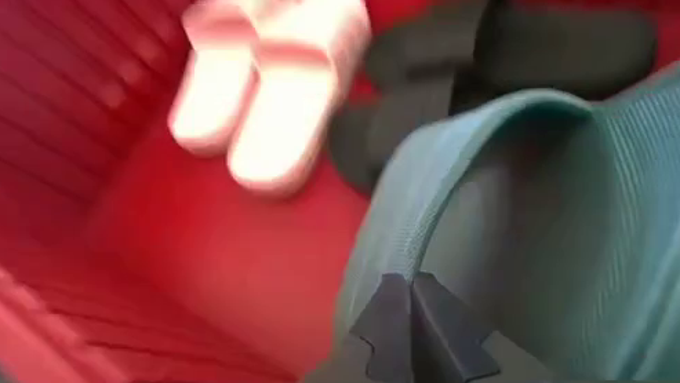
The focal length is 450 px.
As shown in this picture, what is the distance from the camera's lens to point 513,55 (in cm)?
35.8

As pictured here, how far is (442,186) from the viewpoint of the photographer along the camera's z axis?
114 millimetres

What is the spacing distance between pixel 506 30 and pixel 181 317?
13.88 inches

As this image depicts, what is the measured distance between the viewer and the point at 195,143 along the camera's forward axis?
0.469 metres

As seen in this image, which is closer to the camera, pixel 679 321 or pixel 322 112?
pixel 679 321

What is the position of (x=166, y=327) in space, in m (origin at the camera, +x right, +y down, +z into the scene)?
(-0.112, 0.088, 0.294)

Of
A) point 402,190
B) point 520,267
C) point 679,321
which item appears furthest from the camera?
point 520,267

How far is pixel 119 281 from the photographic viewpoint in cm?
37.1

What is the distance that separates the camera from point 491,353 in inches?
2.54

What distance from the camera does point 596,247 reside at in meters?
0.132

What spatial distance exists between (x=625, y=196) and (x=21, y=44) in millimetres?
483

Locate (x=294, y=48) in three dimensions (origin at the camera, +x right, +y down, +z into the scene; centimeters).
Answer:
(-4.1, -13.3, 42.8)

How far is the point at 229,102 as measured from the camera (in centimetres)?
47.2

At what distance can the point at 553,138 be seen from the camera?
151 millimetres

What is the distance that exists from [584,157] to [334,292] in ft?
0.815

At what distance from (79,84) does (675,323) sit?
51.3 centimetres

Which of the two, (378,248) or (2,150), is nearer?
(378,248)

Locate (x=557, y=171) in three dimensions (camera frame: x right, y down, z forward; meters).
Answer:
(0.075, -0.007, 0.150)

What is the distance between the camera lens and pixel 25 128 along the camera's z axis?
0.436 m

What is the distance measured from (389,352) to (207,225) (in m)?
0.401

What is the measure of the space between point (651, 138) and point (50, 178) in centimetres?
50.9

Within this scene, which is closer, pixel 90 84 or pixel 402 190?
pixel 402 190

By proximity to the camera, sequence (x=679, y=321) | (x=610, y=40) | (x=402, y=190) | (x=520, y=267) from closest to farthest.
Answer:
(x=679, y=321)
(x=402, y=190)
(x=520, y=267)
(x=610, y=40)
